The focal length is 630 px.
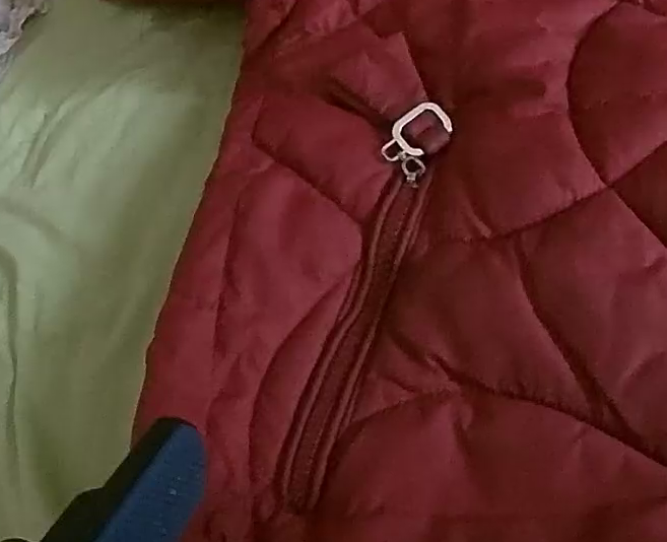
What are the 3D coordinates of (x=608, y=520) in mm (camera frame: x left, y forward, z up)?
(-74, 154, -71)

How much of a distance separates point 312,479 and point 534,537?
71mm

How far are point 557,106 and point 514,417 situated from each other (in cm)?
12.1

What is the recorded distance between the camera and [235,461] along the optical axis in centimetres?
19.9

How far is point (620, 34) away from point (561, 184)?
0.272 ft

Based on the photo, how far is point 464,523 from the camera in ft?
0.55

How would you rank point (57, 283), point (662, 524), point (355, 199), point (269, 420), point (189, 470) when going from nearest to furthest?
point (189, 470), point (662, 524), point (269, 420), point (355, 199), point (57, 283)

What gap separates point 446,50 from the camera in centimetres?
25.2

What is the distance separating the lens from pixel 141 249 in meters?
0.30

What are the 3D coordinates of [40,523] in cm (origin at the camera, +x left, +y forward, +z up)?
(14.0, 25.1, -11.4)

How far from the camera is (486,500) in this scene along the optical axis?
0.17 m

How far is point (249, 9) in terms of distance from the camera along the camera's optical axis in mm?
300

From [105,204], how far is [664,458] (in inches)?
11.44

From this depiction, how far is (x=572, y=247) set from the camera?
0.642 feet

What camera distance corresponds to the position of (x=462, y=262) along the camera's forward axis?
0.685 ft

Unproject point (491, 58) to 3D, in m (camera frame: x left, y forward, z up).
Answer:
(-0.063, 0.242, 0.088)

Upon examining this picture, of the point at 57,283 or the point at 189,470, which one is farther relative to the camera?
the point at 57,283

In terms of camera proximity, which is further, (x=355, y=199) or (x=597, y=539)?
(x=355, y=199)

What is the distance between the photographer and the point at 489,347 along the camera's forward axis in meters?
0.19

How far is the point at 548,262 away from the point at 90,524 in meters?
0.16

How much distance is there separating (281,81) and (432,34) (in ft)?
0.23

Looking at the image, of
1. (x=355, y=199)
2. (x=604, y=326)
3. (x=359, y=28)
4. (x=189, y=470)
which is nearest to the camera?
(x=189, y=470)

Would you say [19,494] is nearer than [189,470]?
No
